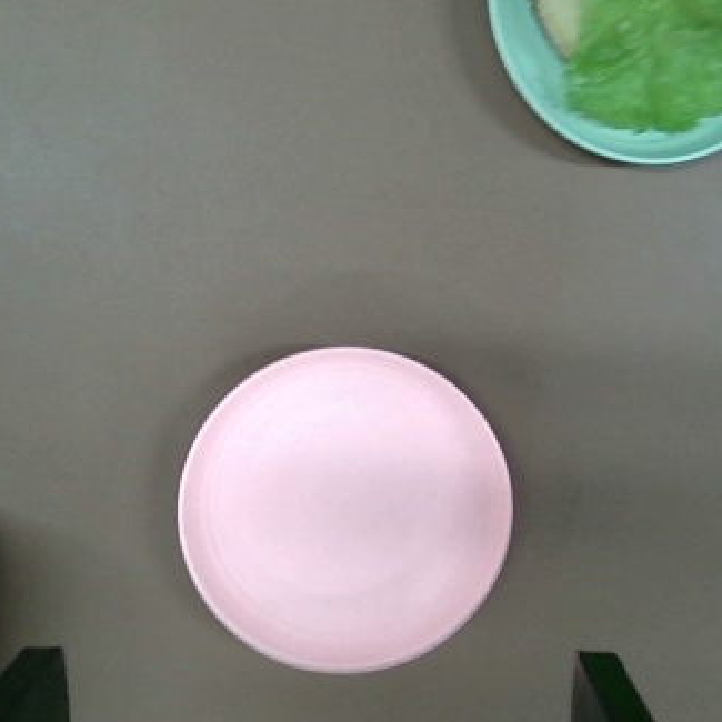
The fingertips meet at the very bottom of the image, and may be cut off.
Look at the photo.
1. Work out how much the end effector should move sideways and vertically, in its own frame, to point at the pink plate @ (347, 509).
To center the pink plate @ (347, 509) on the tool axis, the gripper moves 0.6 centimeters left and 5.2 centimeters down.
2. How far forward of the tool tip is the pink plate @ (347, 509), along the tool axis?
The along-axis distance from the fingertips to the pink plate @ (347, 509) works out to 36.9 centimeters.
